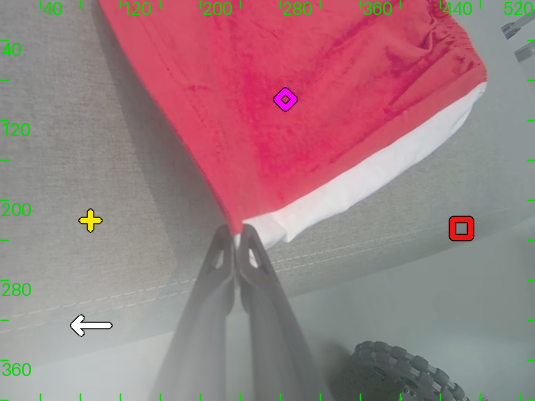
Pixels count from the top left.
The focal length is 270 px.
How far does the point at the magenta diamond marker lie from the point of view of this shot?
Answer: about 171 millimeters
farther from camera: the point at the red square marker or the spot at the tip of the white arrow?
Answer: the point at the red square marker
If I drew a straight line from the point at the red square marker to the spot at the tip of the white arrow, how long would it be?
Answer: about 348 millimeters
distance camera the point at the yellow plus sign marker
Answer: about 120 millimeters
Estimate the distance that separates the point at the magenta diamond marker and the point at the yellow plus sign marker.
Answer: about 128 millimeters
